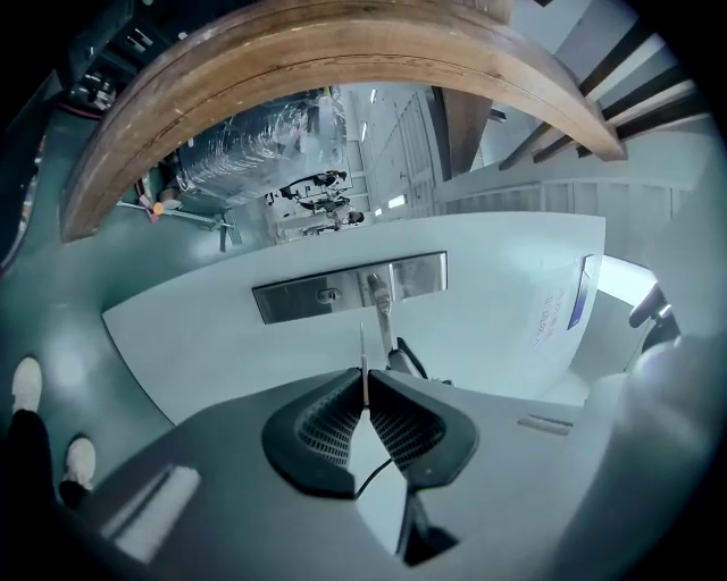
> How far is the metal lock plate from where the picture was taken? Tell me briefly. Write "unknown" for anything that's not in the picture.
That's 26 centimeters.
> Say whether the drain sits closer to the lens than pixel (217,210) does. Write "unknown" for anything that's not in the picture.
unknown
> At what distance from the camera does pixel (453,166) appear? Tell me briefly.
Around 156 centimeters.
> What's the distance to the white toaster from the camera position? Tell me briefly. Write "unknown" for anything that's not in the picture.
unknown
